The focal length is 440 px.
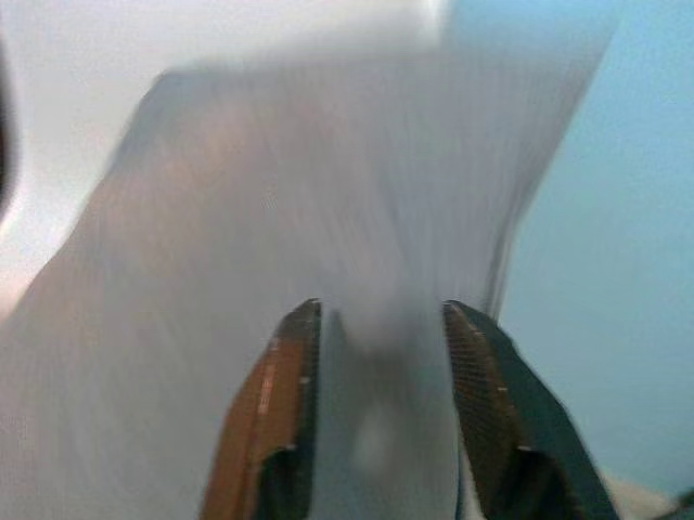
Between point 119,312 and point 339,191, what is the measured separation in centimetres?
7.8

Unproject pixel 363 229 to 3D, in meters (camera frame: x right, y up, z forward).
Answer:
(0.005, 0.007, 0.127)

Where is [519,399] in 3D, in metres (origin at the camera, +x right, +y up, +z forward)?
(0.029, -0.024, 0.073)

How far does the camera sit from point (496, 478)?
72 millimetres

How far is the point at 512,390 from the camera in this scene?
0.244ft

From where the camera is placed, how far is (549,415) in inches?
2.86

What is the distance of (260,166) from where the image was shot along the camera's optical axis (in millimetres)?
145

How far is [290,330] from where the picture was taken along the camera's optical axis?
91 mm

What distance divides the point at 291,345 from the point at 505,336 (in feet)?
0.14

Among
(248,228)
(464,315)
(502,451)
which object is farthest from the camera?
(248,228)

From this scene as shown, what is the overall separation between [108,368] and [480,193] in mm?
123

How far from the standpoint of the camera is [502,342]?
0.281 feet

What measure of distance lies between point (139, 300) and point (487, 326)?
0.340 ft

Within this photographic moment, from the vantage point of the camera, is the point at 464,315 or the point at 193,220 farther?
the point at 193,220

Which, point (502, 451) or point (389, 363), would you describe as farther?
point (389, 363)

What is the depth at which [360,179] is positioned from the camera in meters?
0.14

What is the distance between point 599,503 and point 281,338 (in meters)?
0.06

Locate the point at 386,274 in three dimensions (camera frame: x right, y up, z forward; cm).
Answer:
(1.1, -0.5, 12.2)

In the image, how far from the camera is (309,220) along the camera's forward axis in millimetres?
132

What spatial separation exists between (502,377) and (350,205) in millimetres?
71

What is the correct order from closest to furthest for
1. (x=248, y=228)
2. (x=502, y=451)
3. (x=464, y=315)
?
(x=502, y=451) < (x=464, y=315) < (x=248, y=228)

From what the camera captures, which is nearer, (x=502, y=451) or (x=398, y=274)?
(x=502, y=451)

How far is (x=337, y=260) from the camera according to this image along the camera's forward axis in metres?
0.12
